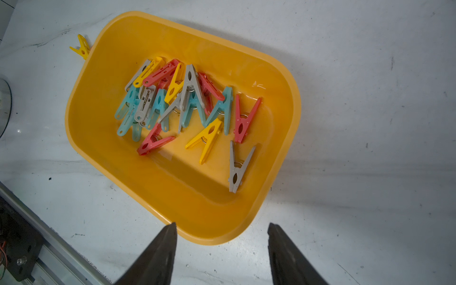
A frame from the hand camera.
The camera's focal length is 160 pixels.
What lateral correction lines the TCP up with the yellow box located at (181,189)? (in centimetres) Leave out the unit. Positive means left.
5.4

How far past the fingertips, in the pointing direction, is the yellow box located at (181,189)? (in centimetres) Leave out the unit.
9.2

